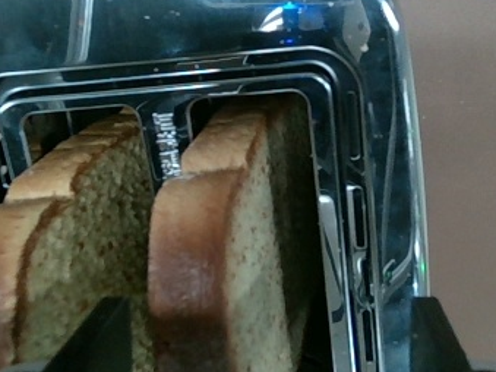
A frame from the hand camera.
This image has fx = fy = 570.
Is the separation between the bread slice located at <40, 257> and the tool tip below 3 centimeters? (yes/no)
no
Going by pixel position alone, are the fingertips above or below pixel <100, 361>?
above
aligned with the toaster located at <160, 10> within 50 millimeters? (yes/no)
no
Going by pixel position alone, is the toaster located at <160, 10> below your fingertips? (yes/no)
no
